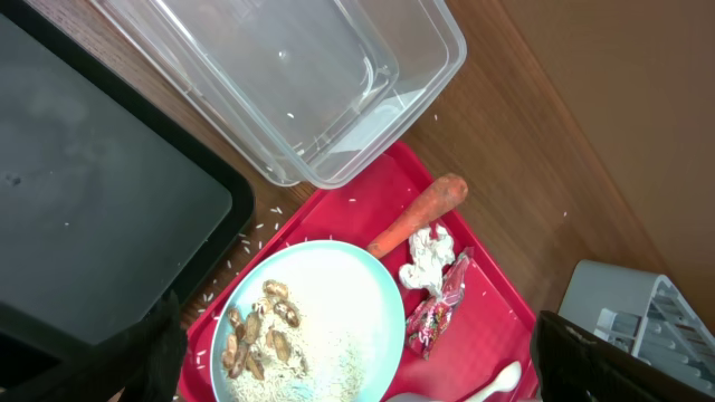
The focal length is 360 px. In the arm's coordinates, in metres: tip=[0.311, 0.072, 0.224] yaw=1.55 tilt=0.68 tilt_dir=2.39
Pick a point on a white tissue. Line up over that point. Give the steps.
White tissue: pixel (430, 250)
Where the gripper would land: (224, 250)
Gap right in the image ≈ 0.196 m
Gap up in the image ≈ -0.007 m
Image right, in the arm's axes = (cos(yaw), sin(yaw)) = (cos(1.55), sin(1.55)) = (0.021, 1.000)
Image up, in the arm's axes = (-sin(yaw), cos(yaw)) = (-1.000, 0.021)
Move = gap right * image right + gap up * image up = 0.196 * (0.021, 1.000) + (-0.007) * (-1.000, 0.021) = (0.011, 0.196) m
New position = tip + move = (0.311, 0.072) + (0.011, 0.196) = (0.322, 0.268) m
Distance to move = sqrt(0.011^2 + 0.196^2) = 0.196 m
Lined up before the move (within 0.02 m)? 0.196 >= 0.02, so no
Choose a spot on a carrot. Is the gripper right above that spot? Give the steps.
Carrot: pixel (442, 195)
Where the gripper would land: (224, 250)
Gap right in the image ≈ 0.201 m
Gap up in the image ≈ 0.048 m
Image right, in the arm's axes = (cos(yaw), sin(yaw)) = (cos(1.55), sin(1.55)) = (0.021, 1.000)
Image up, in the arm's axes = (-sin(yaw), cos(yaw)) = (-1.000, 0.021)
Move = gap right * image right + gap up * image up = 0.201 * (0.021, 1.000) + 0.048 * (-1.000, 0.021) = (-0.044, 0.202) m
New position = tip + move = (0.311, 0.072) + (-0.044, 0.202) = (0.267, 0.274) m
Distance to move = sqrt((-0.044)^2 + 0.202^2) = 0.207 m
Lined up (within 0.02 m)? 0.207 >= 0.02, so no
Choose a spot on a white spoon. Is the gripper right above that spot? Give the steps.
White spoon: pixel (505, 383)
Where the gripper would land: (224, 250)
Gap right in the image ≈ 0.339 m
Gap up in the image ≈ -0.183 m
Image right, in the arm's axes = (cos(yaw), sin(yaw)) = (cos(1.55), sin(1.55)) = (0.021, 1.000)
Image up, in the arm's axes = (-sin(yaw), cos(yaw)) = (-1.000, 0.021)
Move = gap right * image right + gap up * image up = 0.339 * (0.021, 1.000) + (-0.183) * (-1.000, 0.021) = (0.190, 0.335) m
New position = tip + move = (0.311, 0.072) + (0.190, 0.335) = (0.501, 0.407) m
Distance to move = sqrt(0.190^2 + 0.335^2) = 0.385 m
Lined up (within 0.02 m)? 0.385 >= 0.02, so no
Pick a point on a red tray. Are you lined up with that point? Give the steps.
Red tray: pixel (485, 338)
Where the gripper would land: (224, 250)
Gap right in the image ≈ 0.315 m
Gap up in the image ≈ -0.125 m
Image right, in the arm's axes = (cos(yaw), sin(yaw)) = (cos(1.55), sin(1.55)) = (0.021, 1.000)
Image up, in the arm's axes = (-sin(yaw), cos(yaw)) = (-1.000, 0.021)
Move = gap right * image right + gap up * image up = 0.315 * (0.021, 1.000) + (-0.125) * (-1.000, 0.021) = (0.132, 0.312) m
New position = tip + move = (0.311, 0.072) + (0.132, 0.312) = (0.443, 0.384) m
Distance to move = sqrt(0.132^2 + 0.312^2) = 0.339 m
Lined up (within 0.02 m)? 0.339 >= 0.02, so no
